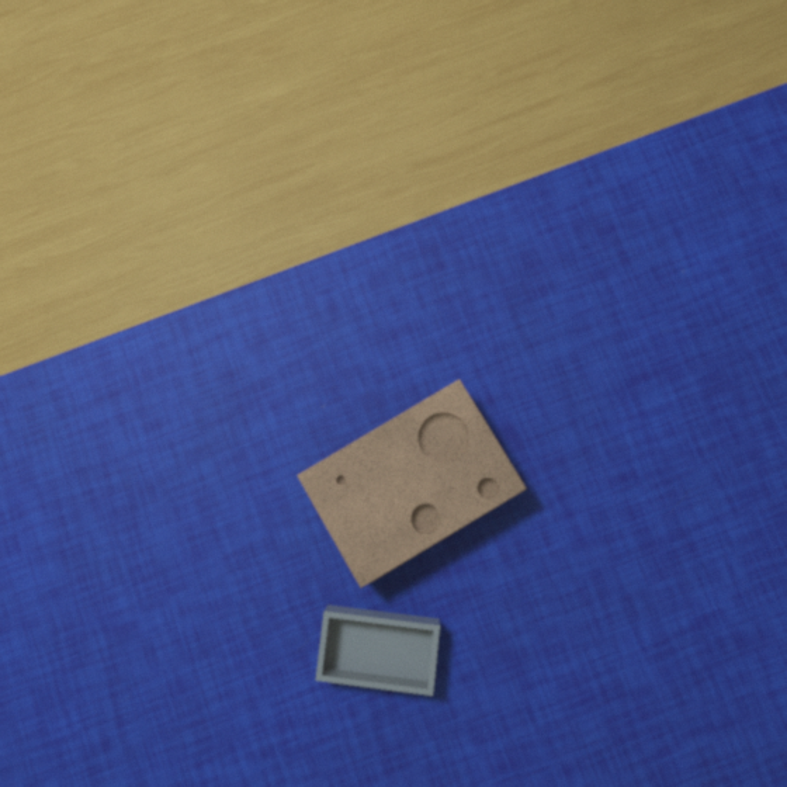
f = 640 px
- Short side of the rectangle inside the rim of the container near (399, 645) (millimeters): 38 millimeters
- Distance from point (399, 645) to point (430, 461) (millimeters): 133 millimeters
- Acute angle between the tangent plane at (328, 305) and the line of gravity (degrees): 90 deg
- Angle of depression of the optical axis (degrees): 83 deg
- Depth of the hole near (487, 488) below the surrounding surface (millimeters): 6 millimeters
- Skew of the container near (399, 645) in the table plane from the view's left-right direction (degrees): 6 deg
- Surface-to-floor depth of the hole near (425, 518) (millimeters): 6 millimeters
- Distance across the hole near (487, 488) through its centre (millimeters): 14 millimeters
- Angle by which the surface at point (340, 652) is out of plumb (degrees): 90 deg
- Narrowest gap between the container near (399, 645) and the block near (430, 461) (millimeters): 20 millimeters
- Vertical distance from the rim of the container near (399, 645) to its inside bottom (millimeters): 16 millimeters
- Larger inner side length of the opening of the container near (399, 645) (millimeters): 72 millimeters
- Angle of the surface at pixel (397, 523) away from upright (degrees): 90 deg
